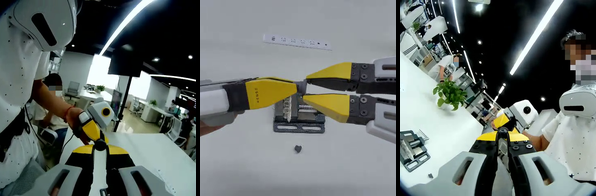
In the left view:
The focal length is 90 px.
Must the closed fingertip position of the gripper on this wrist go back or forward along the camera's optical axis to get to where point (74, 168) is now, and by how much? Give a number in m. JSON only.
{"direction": "back", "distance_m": 0.073}

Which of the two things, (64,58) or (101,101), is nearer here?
(101,101)

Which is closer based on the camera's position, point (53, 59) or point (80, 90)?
point (53, 59)

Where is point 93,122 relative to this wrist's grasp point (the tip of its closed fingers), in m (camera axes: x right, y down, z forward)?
(-0.013, -0.024, 0.036)

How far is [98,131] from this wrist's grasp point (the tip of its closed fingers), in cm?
2.4

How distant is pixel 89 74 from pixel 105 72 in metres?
0.802

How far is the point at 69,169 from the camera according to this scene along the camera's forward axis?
0.151 feet

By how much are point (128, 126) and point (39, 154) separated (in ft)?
9.555

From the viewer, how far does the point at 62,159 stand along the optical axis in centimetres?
32.9

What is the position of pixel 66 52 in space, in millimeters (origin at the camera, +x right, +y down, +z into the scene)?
(-1657, -2378, 3869)

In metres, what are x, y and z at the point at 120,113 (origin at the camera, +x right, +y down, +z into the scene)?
(0.252, 0.164, 0.928)

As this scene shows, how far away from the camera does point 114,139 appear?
63.2 centimetres

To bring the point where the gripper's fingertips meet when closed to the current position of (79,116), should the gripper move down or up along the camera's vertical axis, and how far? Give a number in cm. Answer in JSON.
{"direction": "up", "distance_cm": 2.6}

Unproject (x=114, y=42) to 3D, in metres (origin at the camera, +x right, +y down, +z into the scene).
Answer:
(0.629, -2.208, 2.896)

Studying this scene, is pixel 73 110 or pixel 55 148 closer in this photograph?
pixel 73 110

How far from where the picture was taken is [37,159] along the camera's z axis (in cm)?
20.7

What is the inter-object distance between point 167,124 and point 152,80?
2.890 m

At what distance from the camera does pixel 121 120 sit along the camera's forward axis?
3.098 metres

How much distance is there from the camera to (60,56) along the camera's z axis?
2534 mm

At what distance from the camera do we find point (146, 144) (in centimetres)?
61.6

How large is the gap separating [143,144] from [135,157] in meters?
0.224

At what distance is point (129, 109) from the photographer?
4.730m

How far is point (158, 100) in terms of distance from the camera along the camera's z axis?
4.944 m

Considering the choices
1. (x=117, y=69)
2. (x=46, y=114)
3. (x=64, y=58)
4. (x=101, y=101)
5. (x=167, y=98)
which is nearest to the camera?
(x=101, y=101)

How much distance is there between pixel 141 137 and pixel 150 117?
3480 millimetres

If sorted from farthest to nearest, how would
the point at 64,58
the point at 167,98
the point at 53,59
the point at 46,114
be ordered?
the point at 167,98 → the point at 64,58 → the point at 53,59 → the point at 46,114

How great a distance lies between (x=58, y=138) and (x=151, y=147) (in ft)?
3.039
